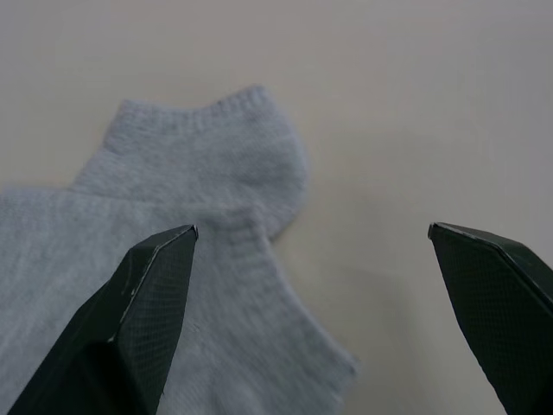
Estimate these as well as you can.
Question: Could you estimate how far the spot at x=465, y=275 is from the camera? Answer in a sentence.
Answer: In camera coordinates, the spot at x=465, y=275 has a depth of 8.1cm.

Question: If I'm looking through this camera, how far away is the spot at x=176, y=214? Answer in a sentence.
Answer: The z-distance from the camera to the spot at x=176, y=214 is 12.9cm.

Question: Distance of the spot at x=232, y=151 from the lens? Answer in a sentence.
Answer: Looking through the camera, the spot at x=232, y=151 is about 14.9cm away.

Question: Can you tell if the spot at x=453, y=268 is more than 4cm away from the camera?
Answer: yes

